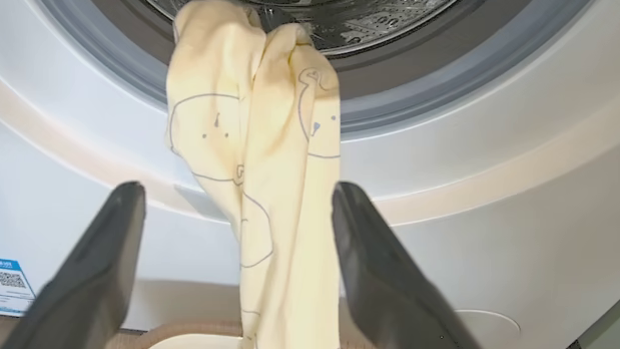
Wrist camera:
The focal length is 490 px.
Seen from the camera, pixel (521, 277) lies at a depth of 423 millimeters.
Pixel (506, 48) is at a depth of 283 millimeters.
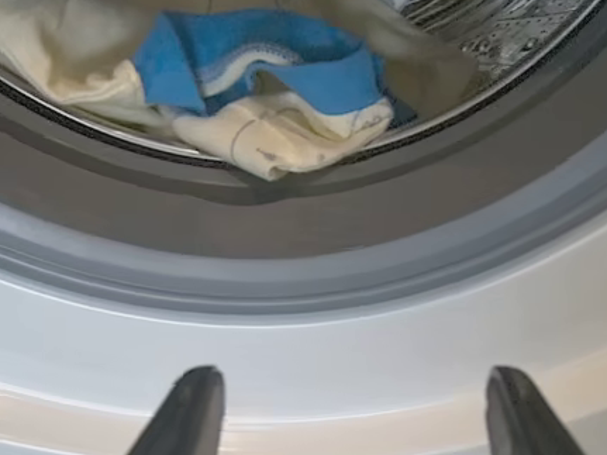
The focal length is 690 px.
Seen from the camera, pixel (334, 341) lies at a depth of 270 millimeters.
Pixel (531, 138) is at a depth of 232 millimeters.
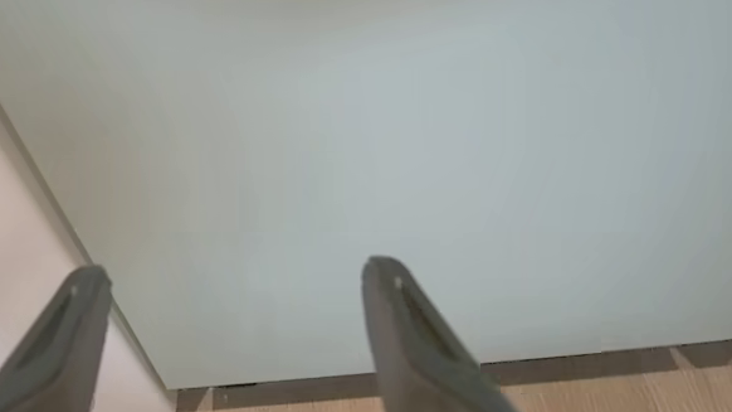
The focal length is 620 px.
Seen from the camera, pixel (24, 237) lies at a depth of 308 millimeters.
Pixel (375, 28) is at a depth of 251 millimeters.
